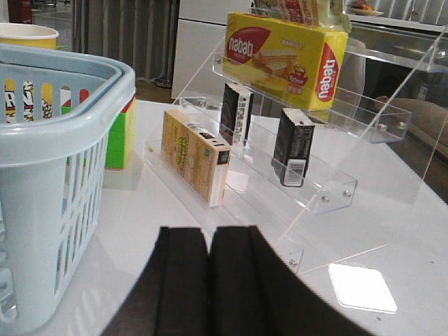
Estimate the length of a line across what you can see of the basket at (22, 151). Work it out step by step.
True size ≈ 25.6 cm
Edge pixels: (43, 49), (43, 325)
Apparent size = 325 - 49 = 276 px
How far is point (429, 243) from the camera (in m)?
0.499
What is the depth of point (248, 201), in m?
0.533
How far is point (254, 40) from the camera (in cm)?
52.2
